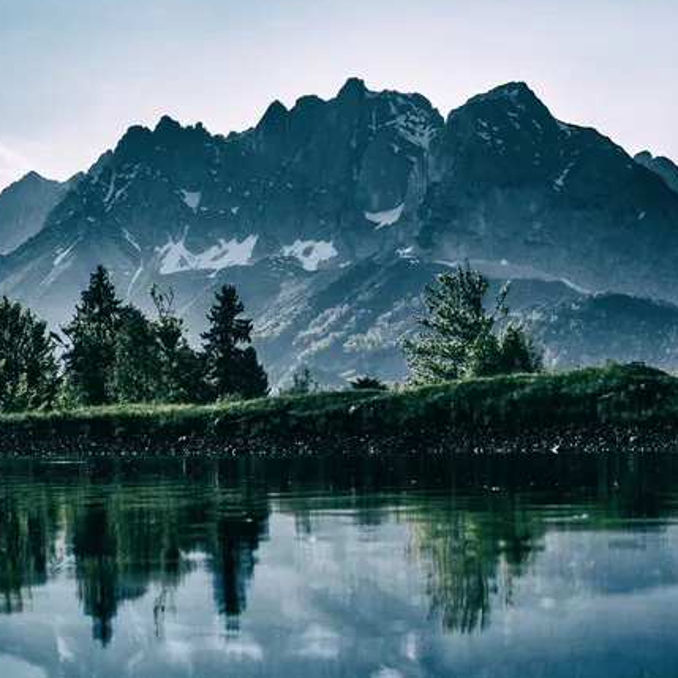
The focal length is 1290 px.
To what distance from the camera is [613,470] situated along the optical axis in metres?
53.6

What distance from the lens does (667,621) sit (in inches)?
625

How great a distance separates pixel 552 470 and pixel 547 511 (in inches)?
905

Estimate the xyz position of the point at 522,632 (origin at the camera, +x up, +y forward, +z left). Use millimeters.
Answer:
(-3409, 14972, -2125)

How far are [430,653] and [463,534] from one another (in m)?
12.3

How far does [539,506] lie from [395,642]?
1947 cm

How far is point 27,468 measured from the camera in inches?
2800

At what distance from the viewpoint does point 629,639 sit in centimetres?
1471

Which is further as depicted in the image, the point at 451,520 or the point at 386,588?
the point at 451,520

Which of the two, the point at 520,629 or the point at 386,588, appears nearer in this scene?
the point at 520,629

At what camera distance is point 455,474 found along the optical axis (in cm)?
5255

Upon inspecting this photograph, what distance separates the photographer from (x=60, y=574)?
2111 centimetres

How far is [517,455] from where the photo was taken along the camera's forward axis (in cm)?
7392

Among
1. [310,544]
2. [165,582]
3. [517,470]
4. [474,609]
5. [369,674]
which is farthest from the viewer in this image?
[517,470]

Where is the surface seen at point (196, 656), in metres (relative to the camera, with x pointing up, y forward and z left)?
(-3.48, 13.99, 1.56)

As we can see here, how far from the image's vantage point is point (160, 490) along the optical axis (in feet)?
148

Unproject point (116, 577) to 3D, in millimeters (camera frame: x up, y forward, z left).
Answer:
(-3832, 20486, 3576)

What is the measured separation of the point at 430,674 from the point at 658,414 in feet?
230

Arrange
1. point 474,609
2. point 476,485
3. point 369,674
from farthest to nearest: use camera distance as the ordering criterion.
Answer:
point 476,485 → point 474,609 → point 369,674

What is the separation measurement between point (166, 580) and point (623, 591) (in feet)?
22.7

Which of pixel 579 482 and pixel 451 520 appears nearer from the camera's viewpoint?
pixel 451 520

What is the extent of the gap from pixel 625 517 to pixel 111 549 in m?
12.2

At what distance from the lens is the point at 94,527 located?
29.7 meters
